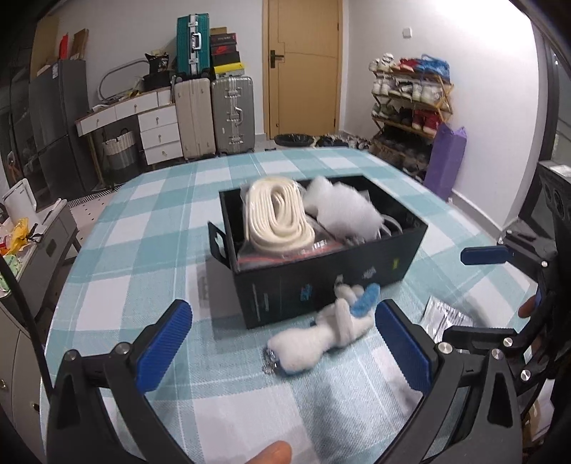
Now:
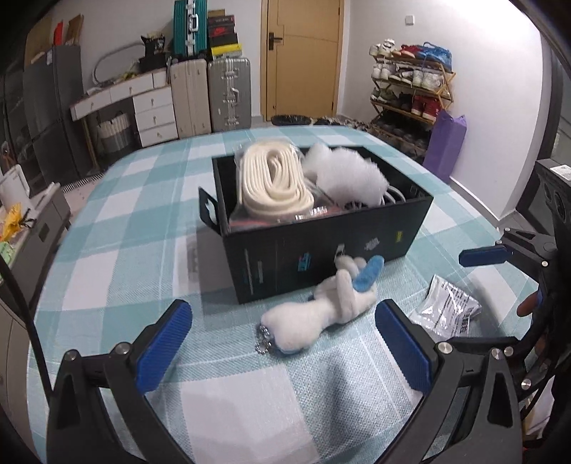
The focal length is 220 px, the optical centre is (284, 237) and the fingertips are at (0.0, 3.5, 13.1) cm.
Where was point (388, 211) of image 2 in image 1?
[383, 244]
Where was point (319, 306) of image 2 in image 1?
[320, 332]
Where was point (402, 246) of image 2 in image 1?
[398, 272]
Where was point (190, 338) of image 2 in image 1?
[202, 359]
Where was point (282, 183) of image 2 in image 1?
[285, 220]
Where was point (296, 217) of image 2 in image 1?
[298, 253]
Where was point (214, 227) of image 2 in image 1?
[223, 261]
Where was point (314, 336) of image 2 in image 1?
[315, 358]
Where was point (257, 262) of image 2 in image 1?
[263, 293]
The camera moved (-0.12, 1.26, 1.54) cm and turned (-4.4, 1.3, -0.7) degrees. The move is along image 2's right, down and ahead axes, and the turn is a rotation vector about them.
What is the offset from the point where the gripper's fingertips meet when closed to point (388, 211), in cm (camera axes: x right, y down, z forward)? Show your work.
Same point in image 1: (383, 244)
Lens distortion: too large to triangulate
Depth by eye ~ 14.6 cm
Right of the camera ~ 7.5 cm
Down from the camera ~ -1.9 cm
From the fingertips = (right, down, depth) - fingertips = (7.5, -1.9, 14.6) - (0.0, 3.5, 13.1) = (7.5, -5.4, 1.5) cm
Is that point where the fingertips would close? no
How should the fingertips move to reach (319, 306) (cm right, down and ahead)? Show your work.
Same point in image 1: (320, 332)
Lens distortion: small
With the camera's turn undone = (320, 332) rotated by (4.4, -1.3, 0.7) degrees = (313, 313)
Shift in y = 313 - 306 = 7 px, too small to triangulate
Depth by eye ~ 14.2 cm
Right of the camera ~ 2.4 cm
Down from the camera ~ 4.7 cm
From the fingertips = (right, down, depth) - fingertips = (2.4, 4.7, 14.2) - (0.0, 3.5, 13.1) = (2.4, 1.2, 1.1) cm
Is that point where the fingertips would close? maybe
